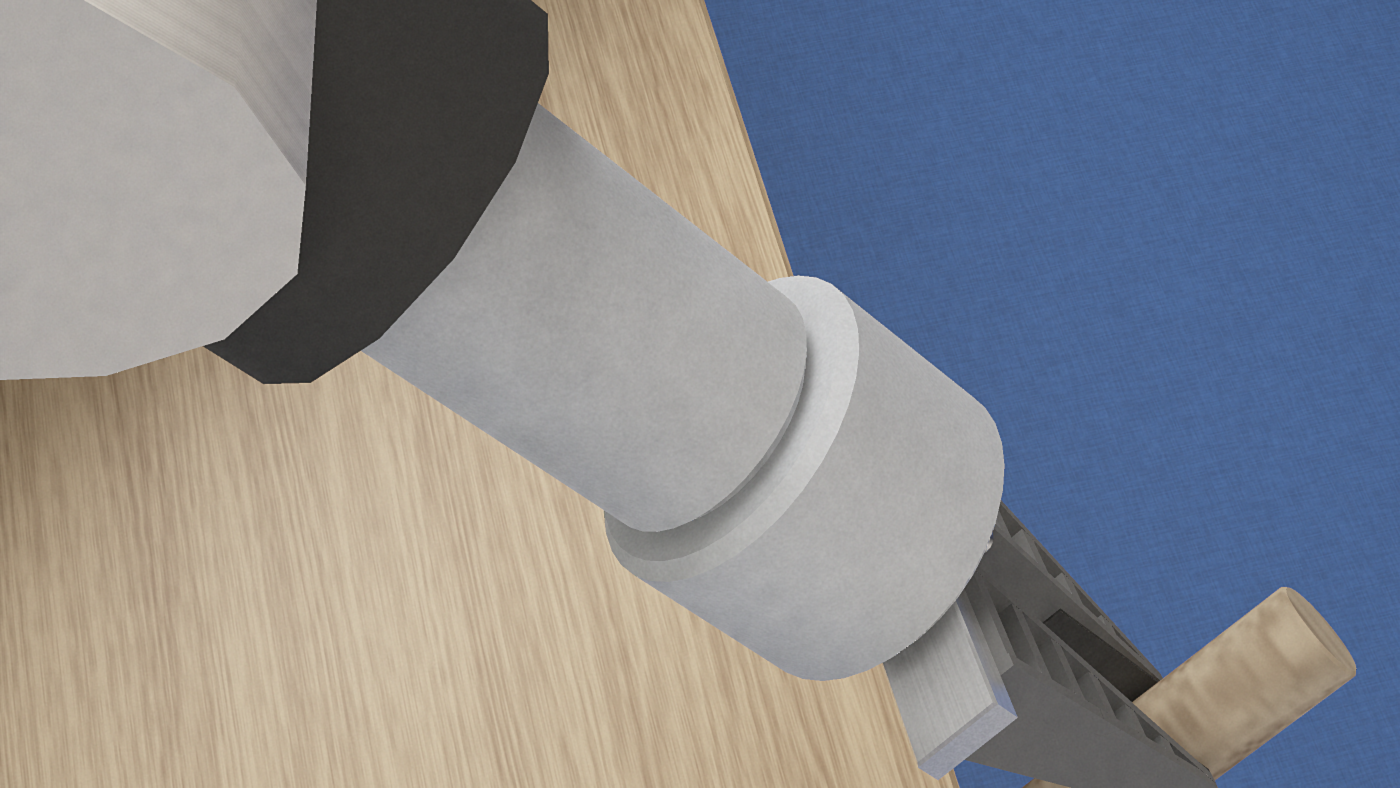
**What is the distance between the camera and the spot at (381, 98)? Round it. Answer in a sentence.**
From the lens, the spot at (381, 98) is about 26cm away.

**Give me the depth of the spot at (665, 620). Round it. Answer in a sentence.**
The spot at (665, 620) lies at roughly 54cm from the camera.

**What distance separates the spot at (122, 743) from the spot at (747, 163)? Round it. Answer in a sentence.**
Taking depth into account, the spot at (122, 743) and the spot at (747, 163) are 24cm apart.

